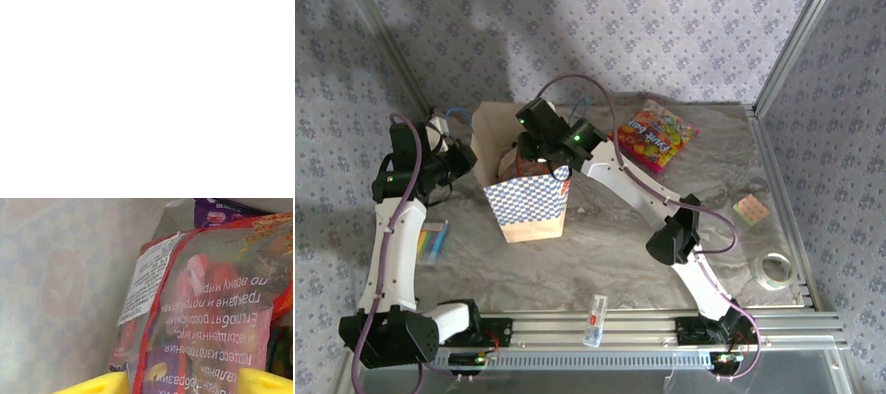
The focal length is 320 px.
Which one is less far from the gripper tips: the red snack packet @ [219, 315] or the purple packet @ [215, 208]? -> The red snack packet
